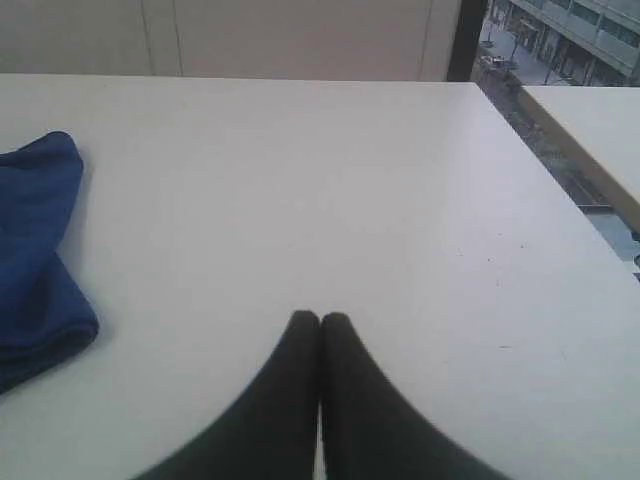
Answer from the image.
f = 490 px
Projected onto the approach axis, the distance from the fingertips to the blue towel at pixel column 47, row 319 comes to 0.173m.
The sideways correction needed to align the end effector with the blue towel at pixel column 47, row 319 is 0.169m left.
